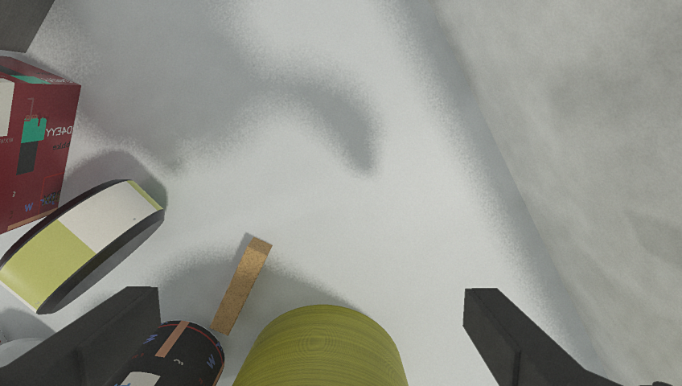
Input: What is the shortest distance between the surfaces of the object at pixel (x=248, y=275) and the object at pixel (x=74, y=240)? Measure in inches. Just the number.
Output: 2.2
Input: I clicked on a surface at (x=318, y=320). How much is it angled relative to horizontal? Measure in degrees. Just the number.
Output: 86
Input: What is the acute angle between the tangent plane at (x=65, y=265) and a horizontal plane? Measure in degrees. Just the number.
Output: 20
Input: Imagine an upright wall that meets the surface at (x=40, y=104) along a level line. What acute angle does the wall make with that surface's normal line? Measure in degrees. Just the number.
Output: 90
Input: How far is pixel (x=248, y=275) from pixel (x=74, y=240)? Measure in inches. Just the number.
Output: 4.0
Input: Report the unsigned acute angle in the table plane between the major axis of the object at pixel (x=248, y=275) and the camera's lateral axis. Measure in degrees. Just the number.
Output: 63
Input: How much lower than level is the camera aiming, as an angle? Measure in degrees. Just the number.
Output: 75
